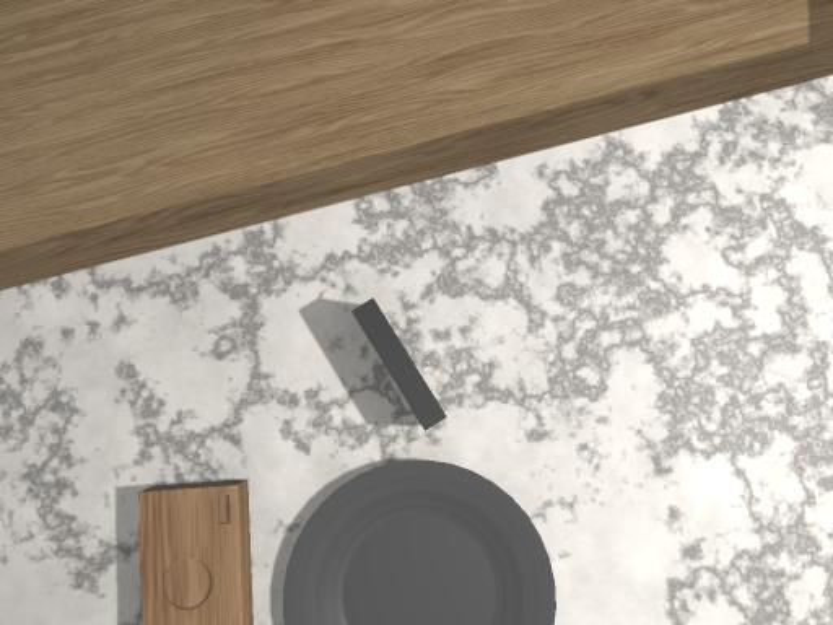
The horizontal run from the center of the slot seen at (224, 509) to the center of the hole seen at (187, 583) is 7.3 cm.
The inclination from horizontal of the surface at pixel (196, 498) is 0°.
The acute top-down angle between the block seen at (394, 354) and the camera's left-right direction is 58°.
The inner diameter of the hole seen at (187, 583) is 4.6 cm.
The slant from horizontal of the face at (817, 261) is 0°.
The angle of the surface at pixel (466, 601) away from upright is 90°.
